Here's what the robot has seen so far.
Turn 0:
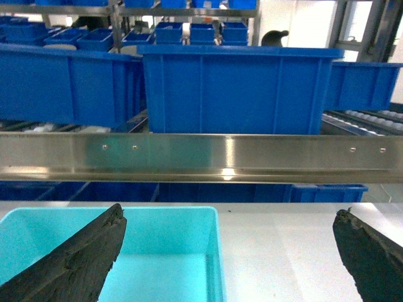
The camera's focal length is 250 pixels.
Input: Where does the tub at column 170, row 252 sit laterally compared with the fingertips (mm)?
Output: 77 left
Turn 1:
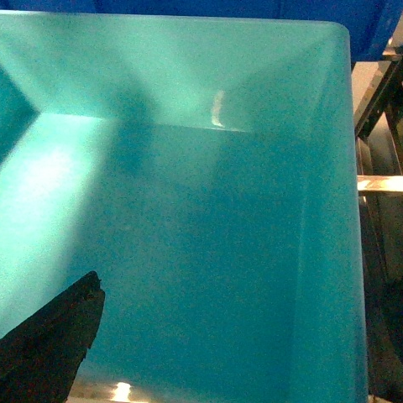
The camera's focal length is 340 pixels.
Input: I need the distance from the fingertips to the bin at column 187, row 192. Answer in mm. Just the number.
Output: 199
